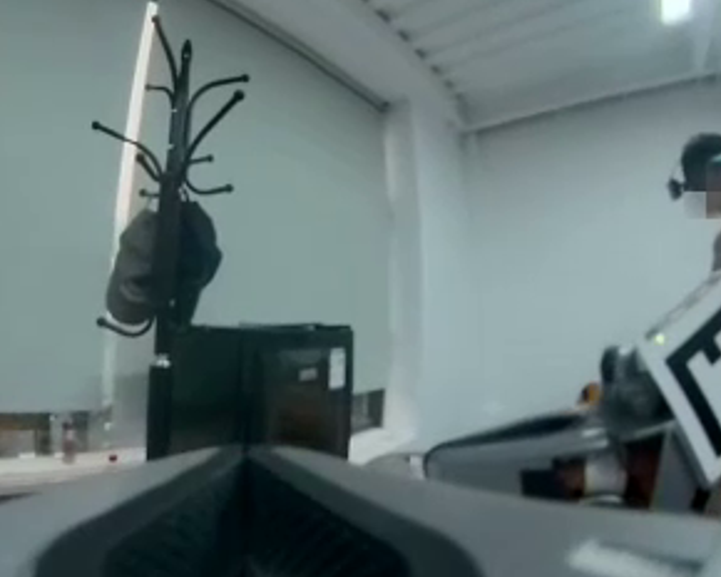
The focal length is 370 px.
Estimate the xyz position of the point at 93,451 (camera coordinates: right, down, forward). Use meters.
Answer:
(-0.812, 0.557, 0.946)

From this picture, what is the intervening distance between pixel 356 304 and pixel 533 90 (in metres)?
2.167

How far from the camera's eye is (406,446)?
2.096 m

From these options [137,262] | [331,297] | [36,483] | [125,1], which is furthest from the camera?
[331,297]

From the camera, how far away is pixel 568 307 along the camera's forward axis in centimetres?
269.7

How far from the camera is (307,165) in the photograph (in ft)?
5.669

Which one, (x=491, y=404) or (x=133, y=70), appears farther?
(x=491, y=404)

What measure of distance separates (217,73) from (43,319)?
3.816 ft

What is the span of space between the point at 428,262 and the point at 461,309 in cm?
58.6

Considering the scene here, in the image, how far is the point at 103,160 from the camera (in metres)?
0.931

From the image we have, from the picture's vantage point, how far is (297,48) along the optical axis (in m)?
1.718

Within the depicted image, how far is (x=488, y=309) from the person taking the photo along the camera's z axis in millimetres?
2940

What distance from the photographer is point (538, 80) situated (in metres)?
2.639

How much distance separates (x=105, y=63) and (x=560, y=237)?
115.24 inches

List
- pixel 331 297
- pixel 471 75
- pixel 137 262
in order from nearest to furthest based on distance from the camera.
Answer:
pixel 137 262
pixel 331 297
pixel 471 75

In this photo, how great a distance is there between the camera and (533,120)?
2.844 m

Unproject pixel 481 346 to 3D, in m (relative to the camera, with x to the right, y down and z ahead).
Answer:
(0.911, 0.435, 2.942)

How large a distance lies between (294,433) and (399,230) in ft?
5.583

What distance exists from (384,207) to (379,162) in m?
0.282

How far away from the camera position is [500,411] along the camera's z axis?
283.2 cm

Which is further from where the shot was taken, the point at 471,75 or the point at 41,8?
the point at 471,75

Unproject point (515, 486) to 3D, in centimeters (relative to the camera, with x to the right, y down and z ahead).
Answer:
(8.3, 9.8, 18.7)

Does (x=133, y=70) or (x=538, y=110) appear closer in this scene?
(x=133, y=70)
